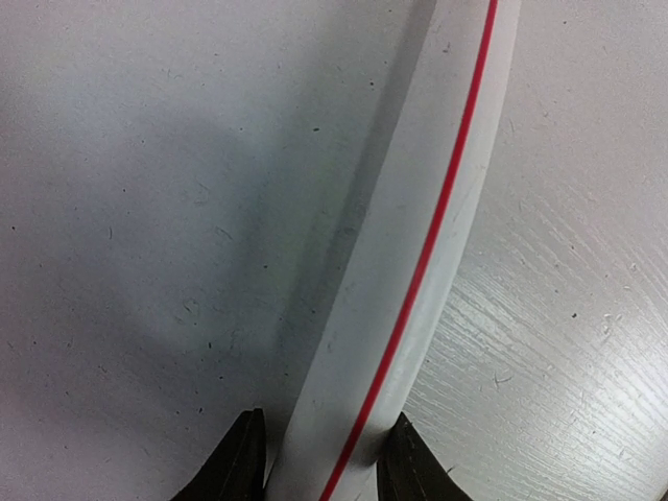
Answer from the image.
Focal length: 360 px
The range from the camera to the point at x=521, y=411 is 10 cm.
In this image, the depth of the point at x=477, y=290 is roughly 10 cm.
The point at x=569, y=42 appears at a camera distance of 10 cm.
